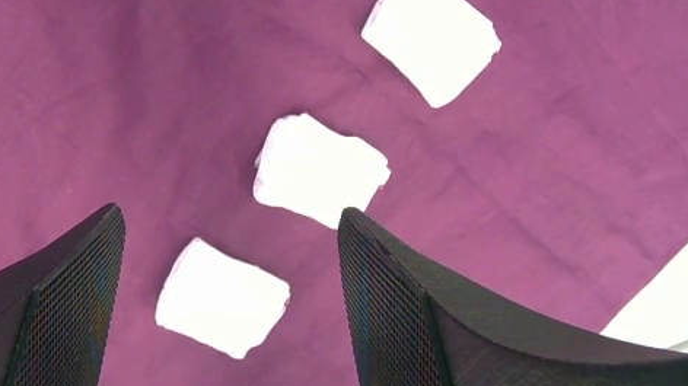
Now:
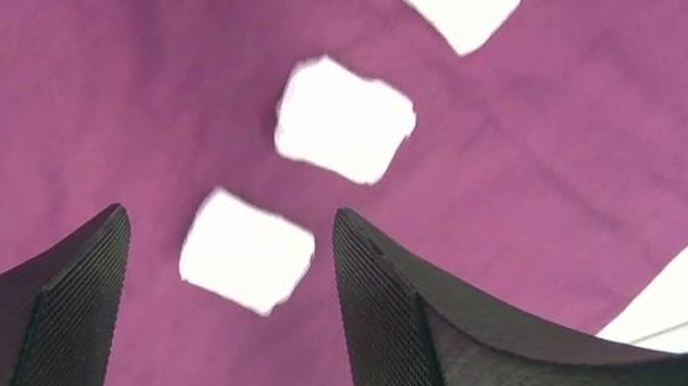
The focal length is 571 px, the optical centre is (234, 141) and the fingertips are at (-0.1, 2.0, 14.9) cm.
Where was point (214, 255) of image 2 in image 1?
[191, 302]
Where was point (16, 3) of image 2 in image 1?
out of view
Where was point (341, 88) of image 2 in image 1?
[319, 141]
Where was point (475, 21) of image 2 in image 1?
[448, 74]
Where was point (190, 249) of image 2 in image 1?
[166, 296]
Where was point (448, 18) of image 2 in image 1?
[423, 72]
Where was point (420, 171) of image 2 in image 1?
[393, 219]
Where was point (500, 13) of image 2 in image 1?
[472, 71]
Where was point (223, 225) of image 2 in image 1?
[201, 271]
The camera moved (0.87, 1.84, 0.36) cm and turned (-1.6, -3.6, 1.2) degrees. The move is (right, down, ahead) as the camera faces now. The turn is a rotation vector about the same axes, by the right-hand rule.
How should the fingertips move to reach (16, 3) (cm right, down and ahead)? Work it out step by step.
Same point in image 1: out of view, so can't triangulate
Depth ≈ 27.2 cm
Right of the camera = (x - centre x) × depth / focal length = (16 - 234) × 27.2 / 571 = -10.4 cm
Down from the camera = (y - centre y) × depth / focal length = (3 - 141) × 27.2 / 571 = -6.6 cm
Offset = (right, down, depth) - fingertips = (-10.4, -6.6, 27.2) - (-0.1, 2.0, 14.9) = (-10.3, -8.6, 12.3) cm
If I closed now, would that point be between the fingertips? no
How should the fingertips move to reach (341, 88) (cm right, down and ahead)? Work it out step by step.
Same point in image 1: (319, 141)
Lens distortion: small
Without the rotation = (319, 141) rotated by (1.6, 3.6, -1.2) degrees = (356, 123)
Disparity in y = 123 - 88 = 35 px
Pixels from centre = 123 - 141 = -18 px
Depth = (focal length × move down - pixels from centre × move ahead) / disparity = (571 × 1.84 - (-18) × 0.36) / 35 = (1050.64 - (-6.48)) / 35 = 1057.12 / 35 = 30.2 cm
Right of the camera = (x - centre x) × depth / focal length = (341 - 234) × 30.2 / 571 = 5.7 cm
Down from the camera = (y - centre y) × depth / focal length = (88 - 141) × 30.2 / 571 = -2.8 cm
Offset = (right, down, depth) - fingertips = (5.7, -2.8, 30.2) - (-0.1, 2.0, 14.9) = (5.8, -4.8, 15.3) cm
If I closed now, would that point be between the fingertips? no
